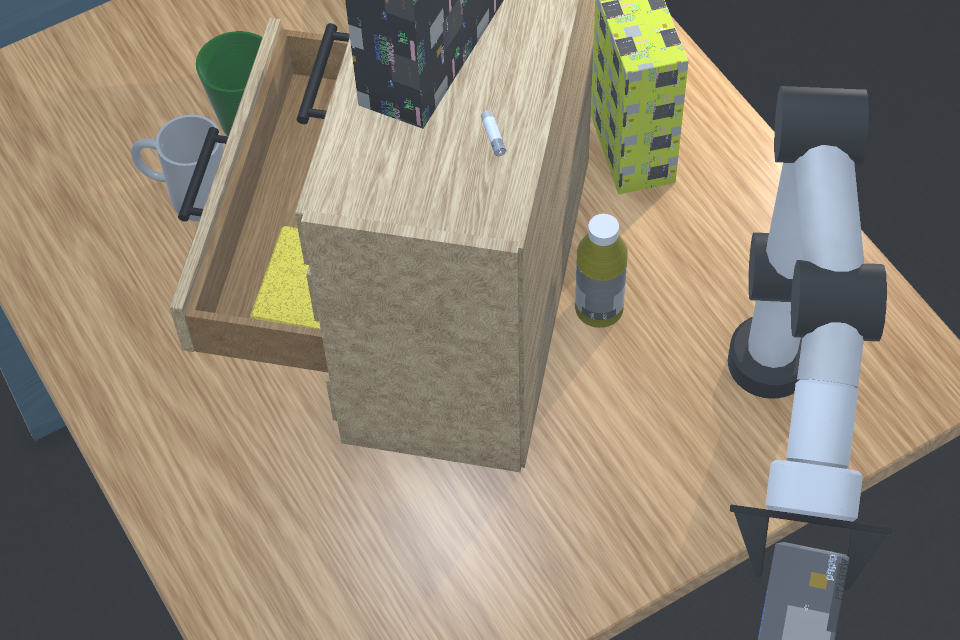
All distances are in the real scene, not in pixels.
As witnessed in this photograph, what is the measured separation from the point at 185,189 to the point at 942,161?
1.675 meters

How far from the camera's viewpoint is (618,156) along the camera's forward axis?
6.451 ft

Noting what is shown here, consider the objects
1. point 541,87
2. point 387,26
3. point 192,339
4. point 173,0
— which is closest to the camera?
point 387,26

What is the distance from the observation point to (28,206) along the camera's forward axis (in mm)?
2023

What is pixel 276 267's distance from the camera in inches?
70.65

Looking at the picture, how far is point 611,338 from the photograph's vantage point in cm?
191.1

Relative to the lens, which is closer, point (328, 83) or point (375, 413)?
point (375, 413)

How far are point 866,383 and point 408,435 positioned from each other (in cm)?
47.2

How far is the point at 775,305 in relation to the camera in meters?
1.755

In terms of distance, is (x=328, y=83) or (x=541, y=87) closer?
(x=541, y=87)

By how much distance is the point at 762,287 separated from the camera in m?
1.718

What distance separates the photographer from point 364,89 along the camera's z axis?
1.574 m

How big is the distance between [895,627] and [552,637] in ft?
3.765

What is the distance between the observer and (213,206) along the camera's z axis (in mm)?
1789

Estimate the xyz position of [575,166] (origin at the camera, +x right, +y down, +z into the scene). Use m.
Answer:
(0.098, -0.158, 1.884)

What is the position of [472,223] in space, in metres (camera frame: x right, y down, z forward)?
(-0.006, -0.080, 1.526)

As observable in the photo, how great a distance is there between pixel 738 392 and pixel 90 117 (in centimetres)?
80.1

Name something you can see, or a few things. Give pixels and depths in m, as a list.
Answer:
- box [638, 91]: 1.870 m
- mug [176, 156]: 2.000 m
